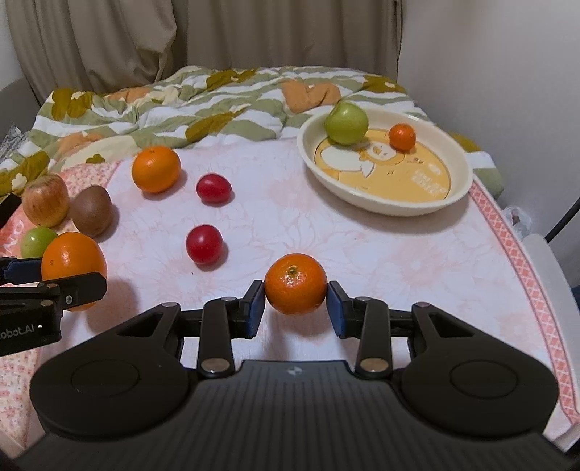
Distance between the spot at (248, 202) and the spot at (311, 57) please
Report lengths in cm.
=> ~131.1 cm
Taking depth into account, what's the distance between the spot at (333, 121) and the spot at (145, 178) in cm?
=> ~22.0 cm
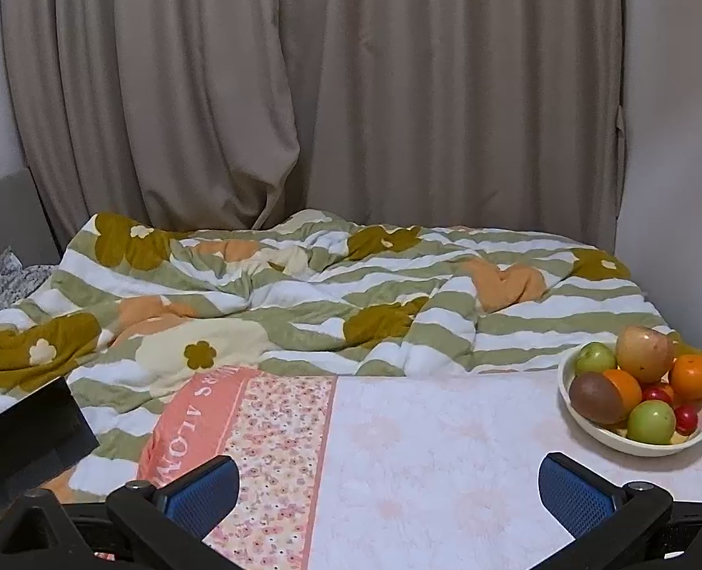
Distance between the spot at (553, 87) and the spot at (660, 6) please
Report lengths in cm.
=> ~49.9 cm
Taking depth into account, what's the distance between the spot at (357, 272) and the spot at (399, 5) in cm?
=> ~87.4 cm
